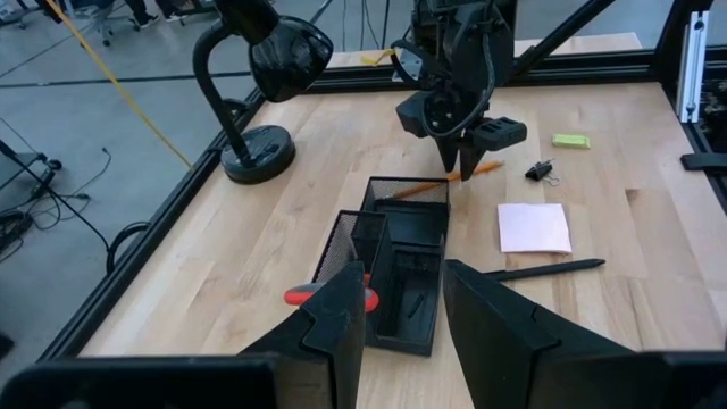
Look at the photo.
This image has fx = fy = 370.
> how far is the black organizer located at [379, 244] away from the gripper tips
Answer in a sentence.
The fingertips are 25.8 cm from the black organizer located at [379, 244].
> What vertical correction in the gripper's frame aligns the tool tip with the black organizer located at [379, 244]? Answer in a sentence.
The TCP, moving up or down in the gripper's frame to center on the black organizer located at [379, 244], needs to go 10.4 cm down.
